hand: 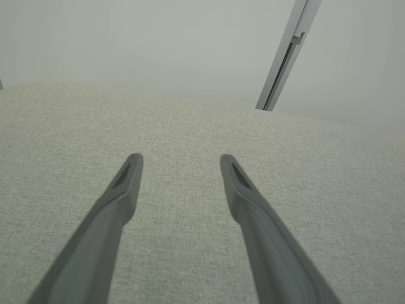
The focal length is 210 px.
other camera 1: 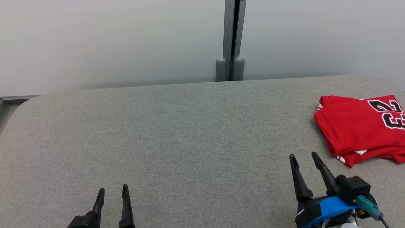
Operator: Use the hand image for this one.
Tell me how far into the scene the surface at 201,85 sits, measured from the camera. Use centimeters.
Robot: 71.2
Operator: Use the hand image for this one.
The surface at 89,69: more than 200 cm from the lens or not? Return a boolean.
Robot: false
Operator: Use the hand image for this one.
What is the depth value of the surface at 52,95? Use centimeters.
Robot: 33.7
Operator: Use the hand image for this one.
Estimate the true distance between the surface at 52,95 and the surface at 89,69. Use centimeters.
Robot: 41.5
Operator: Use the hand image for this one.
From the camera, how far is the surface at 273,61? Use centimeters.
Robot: 66.4
